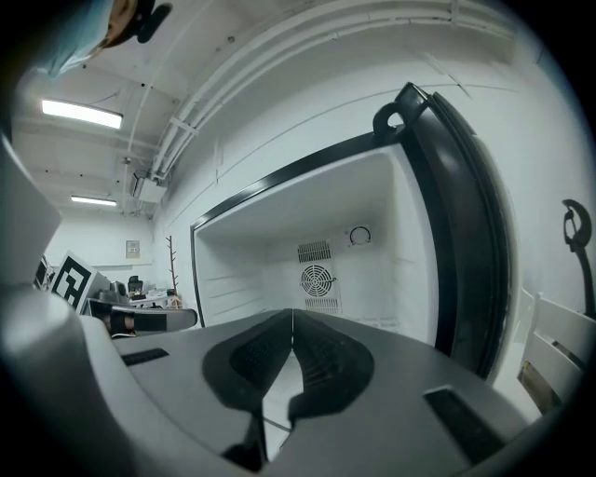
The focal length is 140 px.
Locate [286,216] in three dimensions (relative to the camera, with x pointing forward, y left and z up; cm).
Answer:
(25.2, 1.5, 4.3)

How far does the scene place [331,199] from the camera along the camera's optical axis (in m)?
0.194

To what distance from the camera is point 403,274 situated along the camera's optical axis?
155 millimetres

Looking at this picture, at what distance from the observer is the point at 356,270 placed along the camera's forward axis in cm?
30.3

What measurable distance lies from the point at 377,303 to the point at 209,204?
1748mm

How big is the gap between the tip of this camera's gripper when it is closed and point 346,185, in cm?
14.5

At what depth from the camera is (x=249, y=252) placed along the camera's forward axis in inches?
15.46

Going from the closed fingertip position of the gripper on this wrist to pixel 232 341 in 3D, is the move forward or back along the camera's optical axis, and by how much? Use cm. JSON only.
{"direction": "back", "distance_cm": 5.0}

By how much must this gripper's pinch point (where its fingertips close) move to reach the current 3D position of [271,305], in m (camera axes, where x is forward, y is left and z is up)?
(0.307, 0.065, -0.149)

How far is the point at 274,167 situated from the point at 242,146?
0.613 meters

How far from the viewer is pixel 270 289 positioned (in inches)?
16.45

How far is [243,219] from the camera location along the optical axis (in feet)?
0.769

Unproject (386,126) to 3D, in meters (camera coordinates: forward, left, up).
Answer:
(0.095, -0.085, 0.105)

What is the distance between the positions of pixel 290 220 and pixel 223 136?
2067 millimetres

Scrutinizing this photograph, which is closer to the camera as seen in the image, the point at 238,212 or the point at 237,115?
the point at 238,212

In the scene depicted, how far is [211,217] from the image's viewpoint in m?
0.233

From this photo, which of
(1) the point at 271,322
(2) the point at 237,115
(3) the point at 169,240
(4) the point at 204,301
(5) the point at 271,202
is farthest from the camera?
(3) the point at 169,240

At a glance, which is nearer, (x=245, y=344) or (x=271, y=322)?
(x=245, y=344)

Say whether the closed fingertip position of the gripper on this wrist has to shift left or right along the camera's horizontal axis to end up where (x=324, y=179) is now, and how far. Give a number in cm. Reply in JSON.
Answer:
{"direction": "right", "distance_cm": 4.0}

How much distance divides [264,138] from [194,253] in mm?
1281

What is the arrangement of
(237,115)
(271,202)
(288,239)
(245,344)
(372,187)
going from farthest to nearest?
1. (237,115)
2. (288,239)
3. (271,202)
4. (372,187)
5. (245,344)

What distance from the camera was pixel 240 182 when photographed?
1207 millimetres

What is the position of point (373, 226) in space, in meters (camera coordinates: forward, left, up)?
(0.283, -0.172, 0.029)

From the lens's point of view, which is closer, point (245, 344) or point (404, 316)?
point (245, 344)

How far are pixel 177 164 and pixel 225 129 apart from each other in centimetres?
170.1

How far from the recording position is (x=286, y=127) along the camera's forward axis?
3.287 feet

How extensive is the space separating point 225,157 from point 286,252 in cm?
160.5
